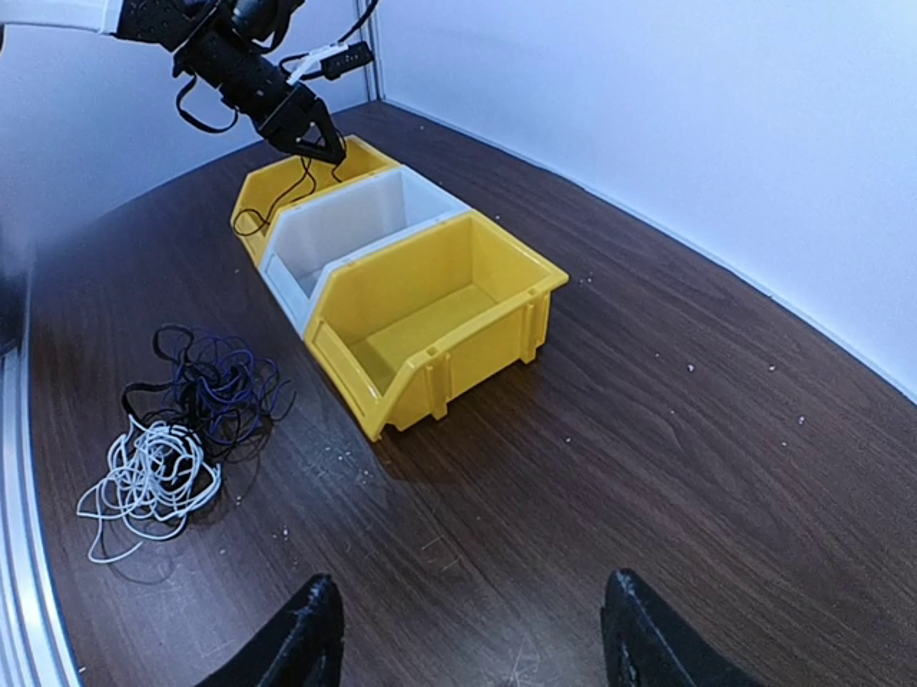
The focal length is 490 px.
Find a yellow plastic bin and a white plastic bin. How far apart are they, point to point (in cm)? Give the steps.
Yellow plastic bin: pixel (431, 314), depth ≈ 44.1 cm
White plastic bin: pixel (323, 232), depth ≈ 47.1 cm
Gap across the image ≈ 14.2 cm
Depth gap = 47.1 − 44.1 = 3.0 cm
Distance = √(gap across the image² + depth gap²) = √(14.2² + 3.0²) = 14.5 cm
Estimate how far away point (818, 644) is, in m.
0.221
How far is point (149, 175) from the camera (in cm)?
70.1
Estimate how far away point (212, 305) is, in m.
0.464
